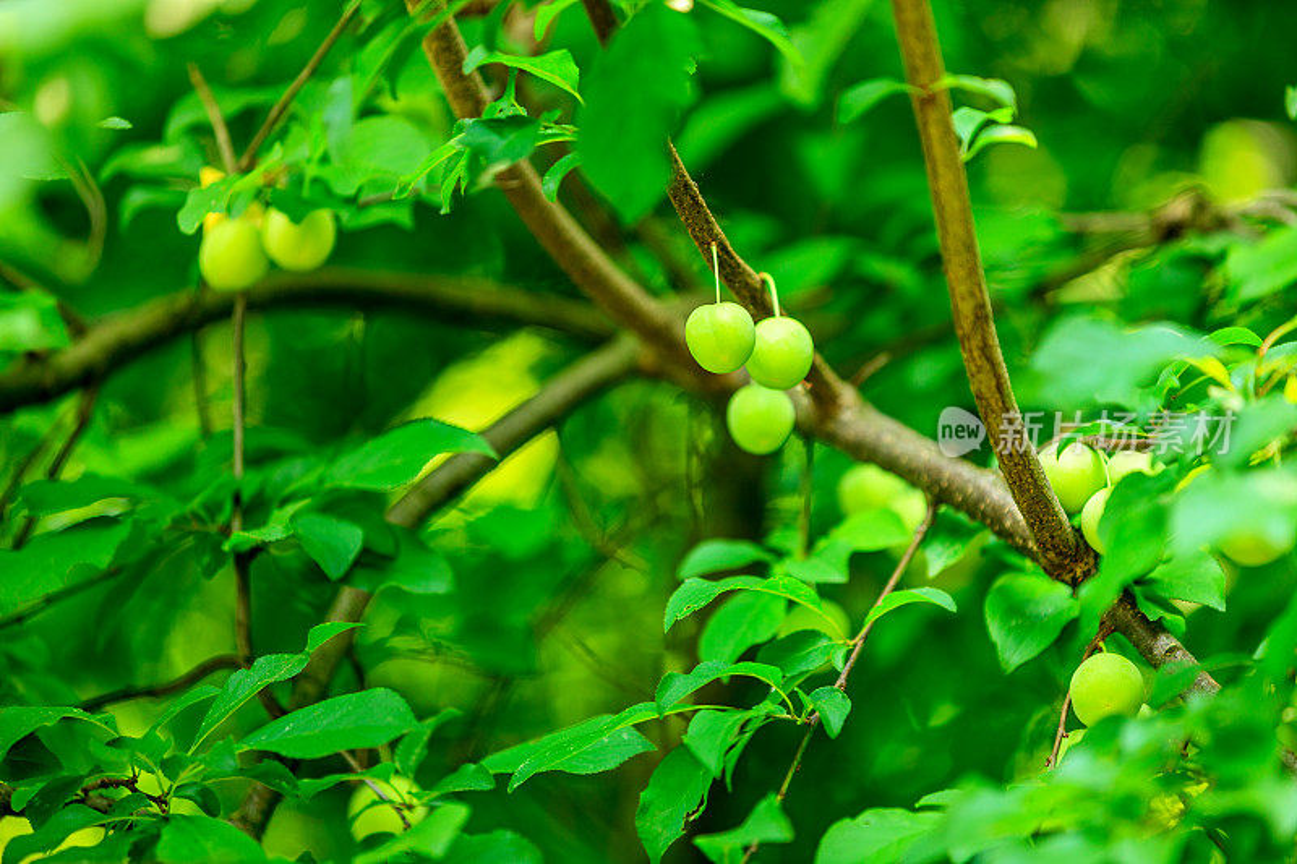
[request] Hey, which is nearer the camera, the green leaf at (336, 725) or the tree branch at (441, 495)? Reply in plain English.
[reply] Checking the green leaf at (336, 725) against the tree branch at (441, 495), the one with less depth is the green leaf.
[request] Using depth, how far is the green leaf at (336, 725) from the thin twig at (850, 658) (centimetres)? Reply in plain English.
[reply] A string stretched from the green leaf at (336, 725) to the thin twig at (850, 658) would measure 18.6cm.
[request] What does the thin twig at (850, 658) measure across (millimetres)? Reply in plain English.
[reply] The span of the thin twig at (850, 658) from edge to edge is 4mm.
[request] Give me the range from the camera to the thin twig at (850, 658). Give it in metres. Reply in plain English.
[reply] Measured from the camera, the thin twig at (850, 658) is 0.612m away.
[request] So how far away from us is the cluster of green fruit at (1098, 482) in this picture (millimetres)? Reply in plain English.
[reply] In this image, the depth of the cluster of green fruit at (1098, 482) is roughly 619mm.
